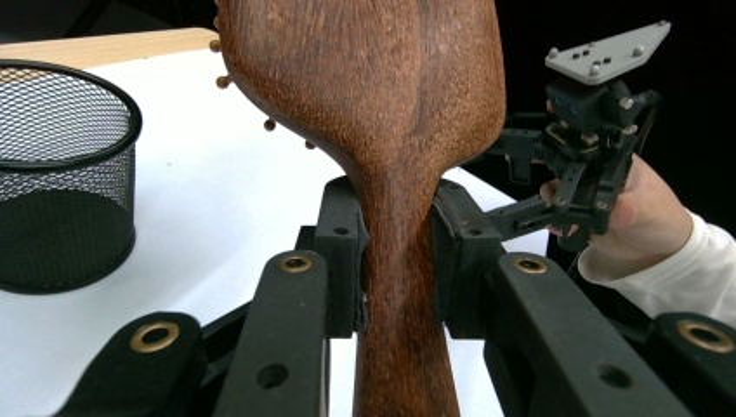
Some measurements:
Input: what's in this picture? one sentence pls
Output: A black gripper is holding a brown wooden hairbrush by its handle, with a black mesh basket to the left and a hand holding another device to the right.
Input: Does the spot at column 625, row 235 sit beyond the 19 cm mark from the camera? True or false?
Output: true
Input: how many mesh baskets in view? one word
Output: One
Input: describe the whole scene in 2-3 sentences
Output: Two black gripper jaws are closed around the handle of a dark brown wooden brush, above a white surface. A round black wire mesh basket stands on the left. On the right, a person in a white sleeve holds a black mechanical device with a grey plate on top, against a dark background.
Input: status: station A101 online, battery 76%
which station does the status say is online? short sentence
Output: The station online is A101.
